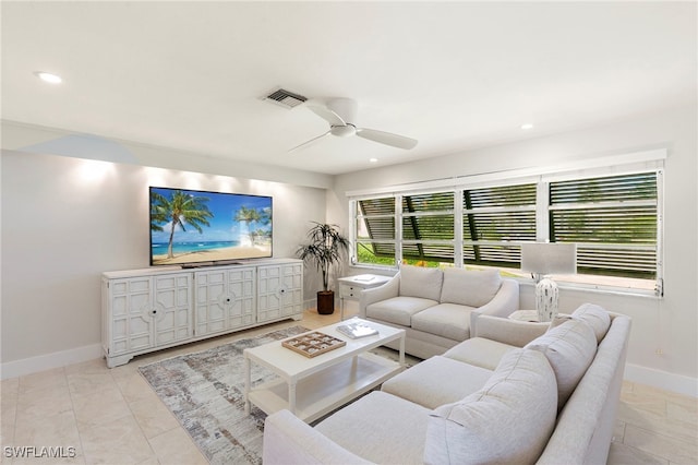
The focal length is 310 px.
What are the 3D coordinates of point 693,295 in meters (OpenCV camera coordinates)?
(2.95, 0.54, 2.69)

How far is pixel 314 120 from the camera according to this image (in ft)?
9.56

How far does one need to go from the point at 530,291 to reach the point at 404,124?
2.36 metres

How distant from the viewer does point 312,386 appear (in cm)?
239

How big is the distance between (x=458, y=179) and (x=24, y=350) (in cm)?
515

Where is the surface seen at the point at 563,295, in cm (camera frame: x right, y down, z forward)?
(228, 67, 334)

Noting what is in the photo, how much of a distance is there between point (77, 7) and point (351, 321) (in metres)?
2.85

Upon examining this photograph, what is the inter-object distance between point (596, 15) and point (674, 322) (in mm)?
2787

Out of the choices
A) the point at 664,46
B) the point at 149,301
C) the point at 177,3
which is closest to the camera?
the point at 177,3

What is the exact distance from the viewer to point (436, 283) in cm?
399

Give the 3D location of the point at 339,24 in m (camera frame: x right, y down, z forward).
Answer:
(-0.05, -1.04, 1.57)

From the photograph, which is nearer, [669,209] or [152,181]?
[669,209]

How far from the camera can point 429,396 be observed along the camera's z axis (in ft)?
5.82

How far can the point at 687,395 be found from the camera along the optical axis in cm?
265

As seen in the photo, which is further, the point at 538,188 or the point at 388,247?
the point at 388,247

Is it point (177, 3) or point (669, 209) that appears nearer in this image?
point (177, 3)

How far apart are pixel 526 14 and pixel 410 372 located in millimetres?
2079

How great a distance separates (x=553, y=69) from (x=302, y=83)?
1649 millimetres

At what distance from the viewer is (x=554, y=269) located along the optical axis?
2830 millimetres

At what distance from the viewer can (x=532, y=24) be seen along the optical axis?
1.58 m

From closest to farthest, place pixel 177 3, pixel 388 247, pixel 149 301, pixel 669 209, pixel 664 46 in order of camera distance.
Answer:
1. pixel 177 3
2. pixel 664 46
3. pixel 669 209
4. pixel 149 301
5. pixel 388 247

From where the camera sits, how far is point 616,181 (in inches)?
123

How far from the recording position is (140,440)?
2.09 metres
